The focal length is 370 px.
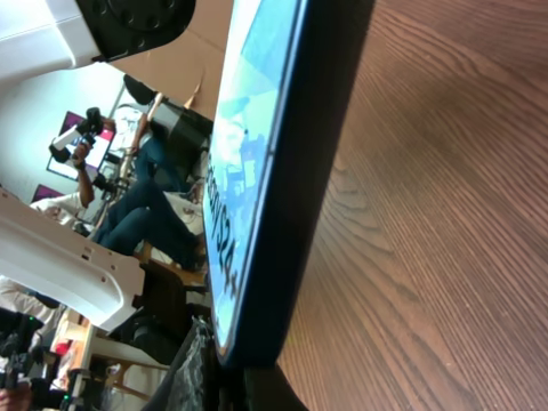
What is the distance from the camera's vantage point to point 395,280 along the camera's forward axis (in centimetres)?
32.3

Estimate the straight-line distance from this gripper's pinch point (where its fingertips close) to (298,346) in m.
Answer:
0.316

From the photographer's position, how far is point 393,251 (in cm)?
33.7

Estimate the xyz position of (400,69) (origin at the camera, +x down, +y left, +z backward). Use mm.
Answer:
(-152, -139, -425)

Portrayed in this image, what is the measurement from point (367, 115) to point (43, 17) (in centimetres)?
34.4

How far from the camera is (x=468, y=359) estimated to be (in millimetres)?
253

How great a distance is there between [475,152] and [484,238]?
0.073m

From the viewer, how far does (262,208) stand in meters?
0.052

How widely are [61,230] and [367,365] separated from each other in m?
0.304

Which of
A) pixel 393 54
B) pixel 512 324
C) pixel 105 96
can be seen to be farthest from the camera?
pixel 105 96

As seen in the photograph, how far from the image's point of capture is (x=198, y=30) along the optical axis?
80.6 centimetres

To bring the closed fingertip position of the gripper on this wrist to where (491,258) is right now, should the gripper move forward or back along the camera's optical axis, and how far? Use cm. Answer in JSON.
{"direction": "forward", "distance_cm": 17.2}

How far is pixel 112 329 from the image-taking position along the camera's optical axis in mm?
365

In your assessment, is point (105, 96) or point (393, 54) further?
point (105, 96)

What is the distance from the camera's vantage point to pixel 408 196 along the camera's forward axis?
346 mm

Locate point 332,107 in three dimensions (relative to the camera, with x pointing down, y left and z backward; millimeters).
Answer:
(-12, -7, -47)

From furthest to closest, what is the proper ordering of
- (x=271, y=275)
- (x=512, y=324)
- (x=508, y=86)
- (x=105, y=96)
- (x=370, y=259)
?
(x=105, y=96), (x=370, y=259), (x=508, y=86), (x=512, y=324), (x=271, y=275)

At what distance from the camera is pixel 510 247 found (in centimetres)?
25.9

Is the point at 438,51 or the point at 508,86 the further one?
the point at 438,51

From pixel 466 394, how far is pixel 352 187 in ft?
0.728

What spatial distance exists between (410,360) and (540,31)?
0.883 feet

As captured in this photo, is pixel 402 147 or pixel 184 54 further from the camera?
pixel 184 54

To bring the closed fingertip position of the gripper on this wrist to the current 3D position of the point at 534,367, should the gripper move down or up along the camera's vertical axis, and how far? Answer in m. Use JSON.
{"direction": "down", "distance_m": 0.057}

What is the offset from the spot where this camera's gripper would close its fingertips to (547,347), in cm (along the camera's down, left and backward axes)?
(4.5, -16.3, -12.9)

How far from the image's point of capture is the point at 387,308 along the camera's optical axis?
319mm

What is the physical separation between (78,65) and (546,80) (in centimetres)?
32.0

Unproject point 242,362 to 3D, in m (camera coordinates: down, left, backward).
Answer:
(0.027, 0.006, -0.064)
